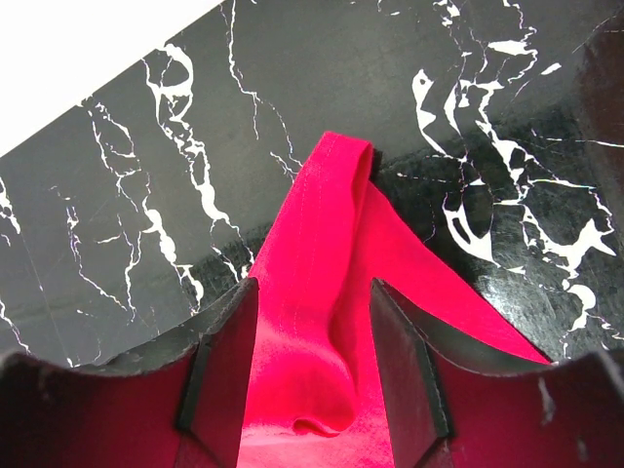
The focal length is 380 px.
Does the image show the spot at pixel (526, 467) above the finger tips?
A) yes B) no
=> B
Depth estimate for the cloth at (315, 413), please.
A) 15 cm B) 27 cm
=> A
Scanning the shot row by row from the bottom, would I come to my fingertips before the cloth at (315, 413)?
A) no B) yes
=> A
